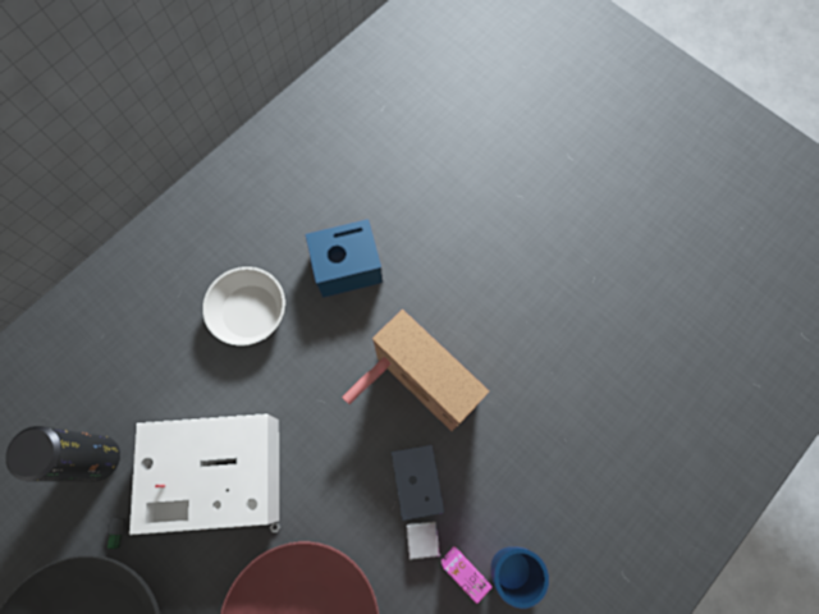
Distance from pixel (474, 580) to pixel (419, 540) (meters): 0.079 meters
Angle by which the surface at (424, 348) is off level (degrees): 0 deg
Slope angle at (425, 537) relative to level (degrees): 0 deg
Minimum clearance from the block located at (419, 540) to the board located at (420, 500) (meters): 0.006 meters
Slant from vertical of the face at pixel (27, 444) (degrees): 90 deg
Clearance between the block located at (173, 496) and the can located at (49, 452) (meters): 0.041 meters
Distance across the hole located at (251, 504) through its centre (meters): 0.013 meters
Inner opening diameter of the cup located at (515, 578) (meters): 0.048 meters
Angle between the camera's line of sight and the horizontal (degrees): 73 deg
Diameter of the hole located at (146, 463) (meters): 0.014 meters
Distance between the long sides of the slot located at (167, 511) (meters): 0.022 meters
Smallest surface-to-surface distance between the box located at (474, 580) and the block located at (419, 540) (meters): 0.007 meters
